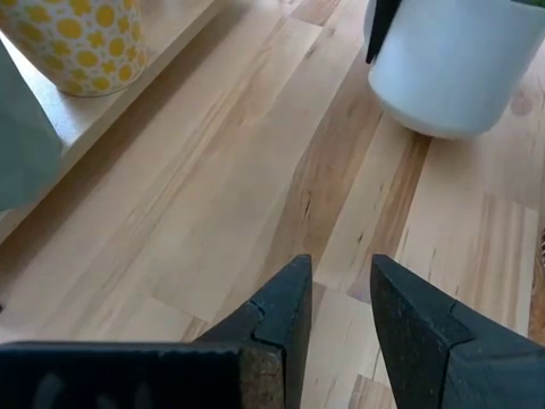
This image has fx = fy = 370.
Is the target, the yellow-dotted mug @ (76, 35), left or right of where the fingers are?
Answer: left
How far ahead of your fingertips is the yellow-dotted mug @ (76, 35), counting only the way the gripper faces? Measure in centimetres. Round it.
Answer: 12
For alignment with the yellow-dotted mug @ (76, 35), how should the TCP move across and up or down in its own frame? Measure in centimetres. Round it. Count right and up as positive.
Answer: [-14, 8]
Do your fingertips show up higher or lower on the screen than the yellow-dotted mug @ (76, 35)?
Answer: lower
